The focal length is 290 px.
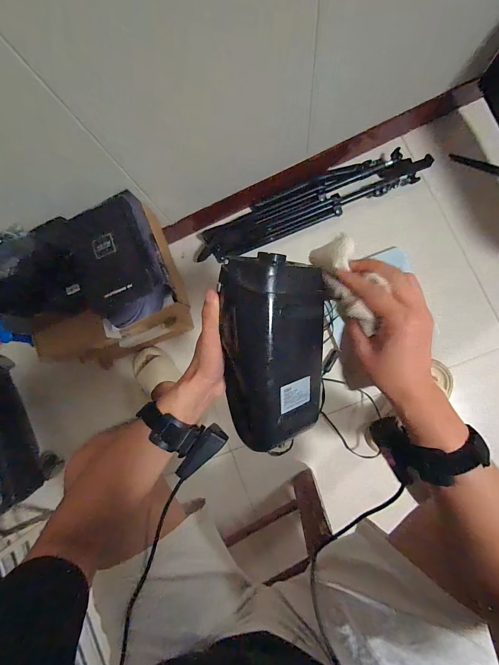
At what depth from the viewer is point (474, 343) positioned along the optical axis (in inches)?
32.45

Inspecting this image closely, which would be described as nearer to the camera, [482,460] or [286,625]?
[482,460]

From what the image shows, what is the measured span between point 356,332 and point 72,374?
0.754 meters

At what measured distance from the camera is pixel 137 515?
381 mm

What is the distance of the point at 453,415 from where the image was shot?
0.285 metres

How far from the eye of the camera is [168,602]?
1.288 feet

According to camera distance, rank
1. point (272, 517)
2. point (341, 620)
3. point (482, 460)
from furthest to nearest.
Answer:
point (272, 517) > point (341, 620) > point (482, 460)

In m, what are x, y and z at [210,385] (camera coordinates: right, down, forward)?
(-0.046, 0.063, 0.348)

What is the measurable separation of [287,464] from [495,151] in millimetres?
1032

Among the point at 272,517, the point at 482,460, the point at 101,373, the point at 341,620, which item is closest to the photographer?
the point at 482,460

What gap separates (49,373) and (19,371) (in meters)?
0.362

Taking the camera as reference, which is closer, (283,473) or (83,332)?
(83,332)

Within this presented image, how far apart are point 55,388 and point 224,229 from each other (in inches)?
25.32

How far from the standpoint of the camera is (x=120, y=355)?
839 mm

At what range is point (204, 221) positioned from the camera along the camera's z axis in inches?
34.47

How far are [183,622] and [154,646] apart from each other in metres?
0.040

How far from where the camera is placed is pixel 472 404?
0.862m

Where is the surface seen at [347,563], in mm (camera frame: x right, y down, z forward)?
(134, 316, 400)

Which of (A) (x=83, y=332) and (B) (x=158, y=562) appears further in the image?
(A) (x=83, y=332)

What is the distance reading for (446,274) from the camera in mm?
834

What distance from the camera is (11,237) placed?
23.13 inches

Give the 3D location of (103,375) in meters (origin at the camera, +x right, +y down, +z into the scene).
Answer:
(-0.412, 0.121, 0.825)

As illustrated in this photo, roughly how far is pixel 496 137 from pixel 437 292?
1.370ft
